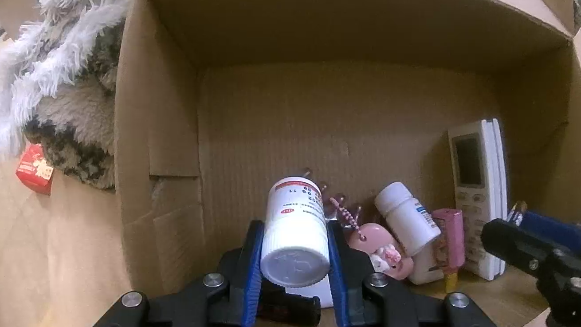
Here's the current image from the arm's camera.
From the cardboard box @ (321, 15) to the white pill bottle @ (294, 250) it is 113 millimetres.
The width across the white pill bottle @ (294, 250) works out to 24 millimetres.
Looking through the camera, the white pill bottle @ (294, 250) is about 91 millimetres away.
